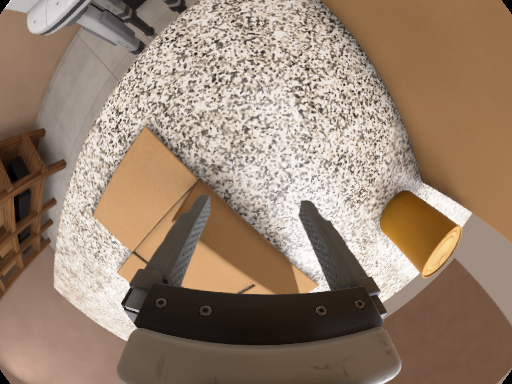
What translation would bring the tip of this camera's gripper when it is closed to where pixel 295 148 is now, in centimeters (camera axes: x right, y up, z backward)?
(5.5, 7.3, -8.5)

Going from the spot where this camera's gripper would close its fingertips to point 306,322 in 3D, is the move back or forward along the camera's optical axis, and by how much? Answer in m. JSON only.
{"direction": "back", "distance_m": 0.121}

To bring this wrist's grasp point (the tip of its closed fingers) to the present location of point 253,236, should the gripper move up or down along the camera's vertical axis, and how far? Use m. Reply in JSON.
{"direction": "down", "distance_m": 0.053}

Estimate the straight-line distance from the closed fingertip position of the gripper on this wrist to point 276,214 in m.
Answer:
0.131

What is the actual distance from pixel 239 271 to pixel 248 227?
101mm

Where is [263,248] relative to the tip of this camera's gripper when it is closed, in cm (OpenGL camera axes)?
(1.2, -7.2, -10.4)

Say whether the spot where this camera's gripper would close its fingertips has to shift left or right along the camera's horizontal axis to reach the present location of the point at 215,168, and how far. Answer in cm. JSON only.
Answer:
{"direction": "left", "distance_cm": 5.6}

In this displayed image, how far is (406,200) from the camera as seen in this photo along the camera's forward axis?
26.5cm

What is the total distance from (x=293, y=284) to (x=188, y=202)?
0.199 m

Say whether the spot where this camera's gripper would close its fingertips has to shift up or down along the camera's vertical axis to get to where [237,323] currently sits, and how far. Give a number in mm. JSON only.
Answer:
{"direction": "down", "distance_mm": 26}

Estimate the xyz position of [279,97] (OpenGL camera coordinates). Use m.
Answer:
(0.031, 0.124, -0.224)

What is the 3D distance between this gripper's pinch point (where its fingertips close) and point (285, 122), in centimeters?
13.3

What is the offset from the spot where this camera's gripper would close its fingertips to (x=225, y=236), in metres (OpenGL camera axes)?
(-0.034, -0.038, -0.042)

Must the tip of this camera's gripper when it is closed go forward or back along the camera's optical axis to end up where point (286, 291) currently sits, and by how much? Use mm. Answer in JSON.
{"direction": "forward", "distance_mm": 62}

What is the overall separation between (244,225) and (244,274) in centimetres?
9.5

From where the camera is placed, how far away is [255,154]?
25.3cm

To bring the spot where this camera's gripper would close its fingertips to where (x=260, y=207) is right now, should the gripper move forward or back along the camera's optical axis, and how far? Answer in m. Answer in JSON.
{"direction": "forward", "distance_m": 0.118}

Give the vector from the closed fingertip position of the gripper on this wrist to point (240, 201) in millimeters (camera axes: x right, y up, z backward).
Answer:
(-23, -2, -113)

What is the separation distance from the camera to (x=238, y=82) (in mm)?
213

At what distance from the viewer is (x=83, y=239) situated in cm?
30.1
